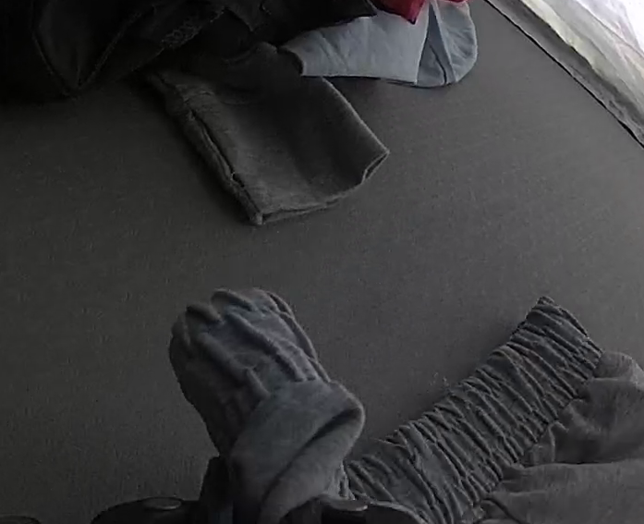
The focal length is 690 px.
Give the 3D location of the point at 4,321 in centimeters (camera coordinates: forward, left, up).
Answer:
(22.9, 11.4, -2.0)

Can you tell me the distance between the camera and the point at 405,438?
0.25 meters

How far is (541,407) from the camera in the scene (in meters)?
0.29

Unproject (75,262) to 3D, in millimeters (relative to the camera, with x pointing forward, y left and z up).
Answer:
(258, 96, 0)

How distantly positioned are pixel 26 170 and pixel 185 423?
131mm

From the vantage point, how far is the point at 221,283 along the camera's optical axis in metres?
0.28

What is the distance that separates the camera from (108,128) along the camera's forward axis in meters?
0.31

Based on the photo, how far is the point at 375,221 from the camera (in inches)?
13.89

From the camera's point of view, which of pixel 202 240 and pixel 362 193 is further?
pixel 362 193

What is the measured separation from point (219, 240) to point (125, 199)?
0.04 meters

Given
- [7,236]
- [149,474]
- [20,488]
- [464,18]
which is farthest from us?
[464,18]

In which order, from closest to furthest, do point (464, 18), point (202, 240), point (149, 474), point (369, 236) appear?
point (149, 474), point (202, 240), point (369, 236), point (464, 18)

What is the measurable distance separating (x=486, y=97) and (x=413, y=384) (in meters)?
0.29

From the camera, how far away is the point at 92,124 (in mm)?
310

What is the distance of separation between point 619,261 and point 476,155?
0.12 meters

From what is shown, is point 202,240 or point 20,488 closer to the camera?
point 20,488

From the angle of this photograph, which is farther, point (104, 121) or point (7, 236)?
point (104, 121)

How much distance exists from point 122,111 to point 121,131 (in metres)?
0.02

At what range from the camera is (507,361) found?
30.6 centimetres

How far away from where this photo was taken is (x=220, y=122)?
1.072ft

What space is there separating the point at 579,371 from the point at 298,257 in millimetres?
141

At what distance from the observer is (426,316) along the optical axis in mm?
324

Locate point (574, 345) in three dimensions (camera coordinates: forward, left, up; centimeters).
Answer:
(31.5, -12.2, -3.8)
